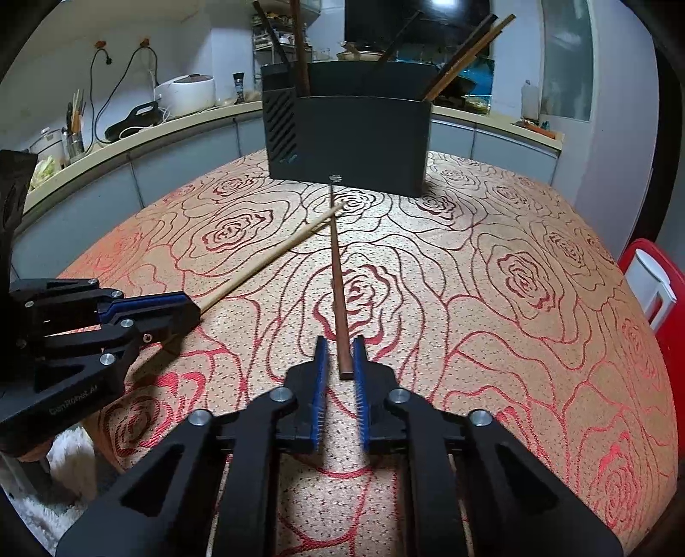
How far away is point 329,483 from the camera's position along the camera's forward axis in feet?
0.27

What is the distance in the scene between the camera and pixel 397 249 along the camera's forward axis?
204 mm

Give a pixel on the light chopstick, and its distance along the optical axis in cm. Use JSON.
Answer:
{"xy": [262, 262], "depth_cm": 18.7}

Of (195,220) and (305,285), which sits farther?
(195,220)

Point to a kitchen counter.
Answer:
(128, 145)

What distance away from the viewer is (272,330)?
142 millimetres

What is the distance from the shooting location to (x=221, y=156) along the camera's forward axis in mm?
783

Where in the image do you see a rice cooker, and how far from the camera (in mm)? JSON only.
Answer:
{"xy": [188, 94], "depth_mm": 768}

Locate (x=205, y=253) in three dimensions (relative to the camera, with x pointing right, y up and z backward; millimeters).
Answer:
(-113, 23, -200)

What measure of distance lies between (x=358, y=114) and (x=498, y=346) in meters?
0.26

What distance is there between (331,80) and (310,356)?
31.7cm

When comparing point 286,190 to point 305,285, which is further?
point 286,190

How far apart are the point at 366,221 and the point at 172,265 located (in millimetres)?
177

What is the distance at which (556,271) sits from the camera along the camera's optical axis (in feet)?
0.61

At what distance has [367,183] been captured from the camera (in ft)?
0.98

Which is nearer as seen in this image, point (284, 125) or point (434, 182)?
point (284, 125)

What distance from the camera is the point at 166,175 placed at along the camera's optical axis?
2.005 feet

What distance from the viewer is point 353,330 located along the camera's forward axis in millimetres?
143

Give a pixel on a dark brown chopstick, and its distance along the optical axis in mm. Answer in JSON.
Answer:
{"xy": [336, 274], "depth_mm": 177}

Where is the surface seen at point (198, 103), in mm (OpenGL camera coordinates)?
(-626, 782, -838)

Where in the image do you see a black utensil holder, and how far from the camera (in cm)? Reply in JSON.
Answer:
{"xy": [351, 142], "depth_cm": 27.1}

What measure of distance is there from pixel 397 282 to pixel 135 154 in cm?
75.2
